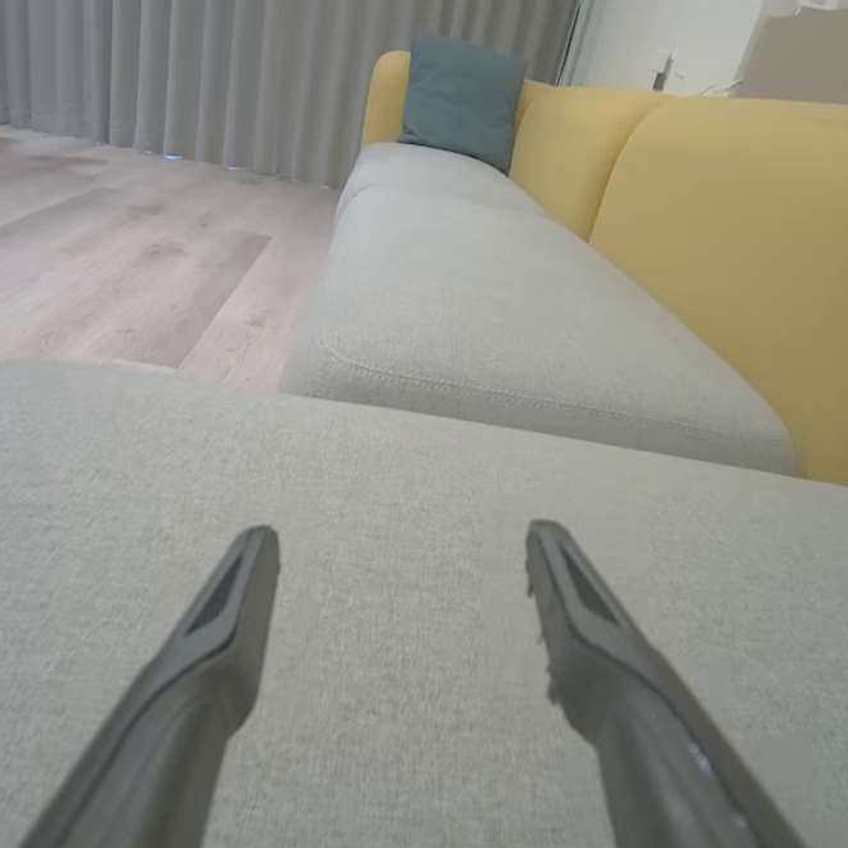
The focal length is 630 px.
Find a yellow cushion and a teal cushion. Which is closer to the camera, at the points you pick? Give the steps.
Yellow cushion: at (580, 121), depth ≈ 174.8 cm
Teal cushion: at (466, 79), depth ≈ 242.1 cm
Comparison: 174.8 < 242.1
Answer: yellow cushion
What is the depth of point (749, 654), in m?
0.282
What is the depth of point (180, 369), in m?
1.256
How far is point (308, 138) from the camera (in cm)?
335.2
